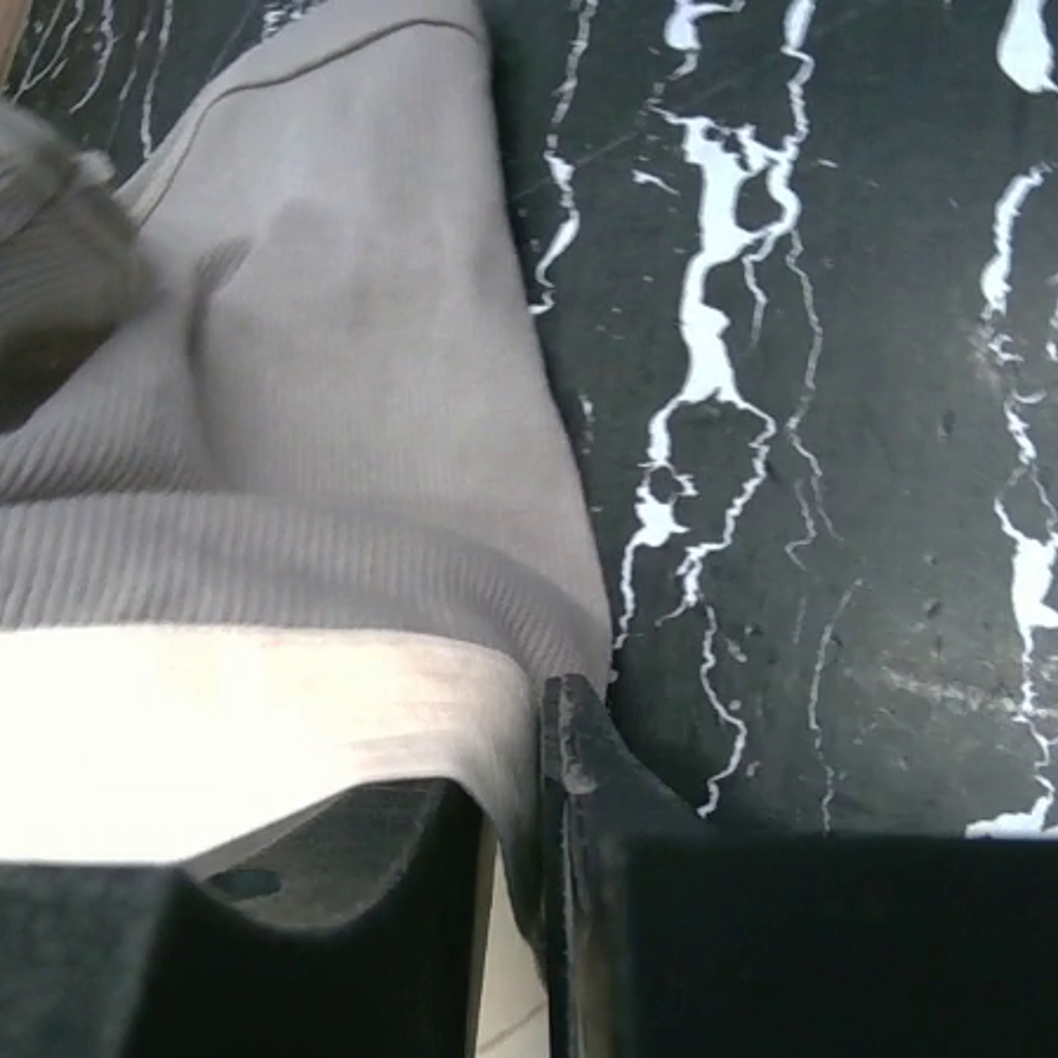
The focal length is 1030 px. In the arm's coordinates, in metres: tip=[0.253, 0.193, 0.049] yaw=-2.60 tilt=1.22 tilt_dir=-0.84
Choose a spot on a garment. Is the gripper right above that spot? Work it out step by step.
Garment: at (288, 465)
Going straight down, the gripper lands at: (624, 731)
Offset right in the image ≈ -0.061 m
Offset up in the image ≈ 0.054 m
Image right, in the arm's axes = (cos(yaw), sin(yaw)) = (cos(-2.60), sin(-2.60)) = (-0.857, -0.516)
Image up, in the arm's axes = (-sin(yaw), cos(yaw)) = (0.516, -0.857)
Move = offset right · image right + offset up · image up = -0.061 · (-0.857, -0.516) + 0.054 · (0.516, -0.857) = (0.080, -0.015) m
Target = tip + move = (0.253, 0.193) + (0.080, -0.015) = (0.333, 0.178) m
Distance to move = √(0.080² + (-0.015)²) = 0.081 m
Lined up (within 0.02 m)? 0.081 ≥ 0.02, so no
